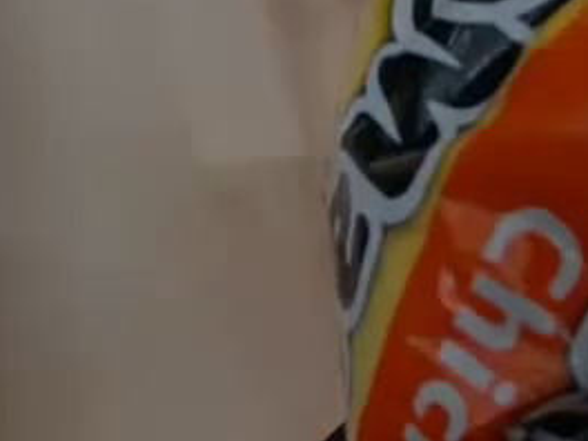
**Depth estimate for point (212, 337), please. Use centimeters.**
approximately 24.7 cm

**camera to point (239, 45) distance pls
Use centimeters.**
approximately 31.1 cm

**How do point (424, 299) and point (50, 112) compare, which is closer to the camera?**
point (424, 299)

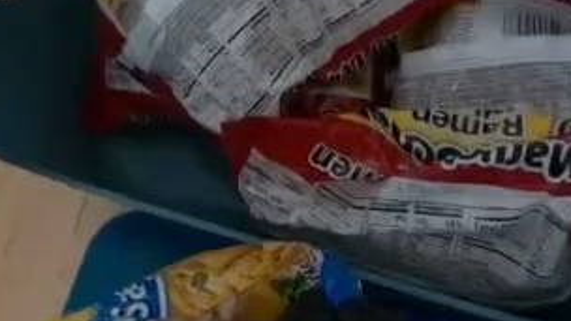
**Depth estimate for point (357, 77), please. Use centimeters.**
approximately 24.3 cm

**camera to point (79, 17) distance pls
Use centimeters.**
approximately 26.3 cm

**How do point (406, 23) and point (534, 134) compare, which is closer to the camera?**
point (534, 134)

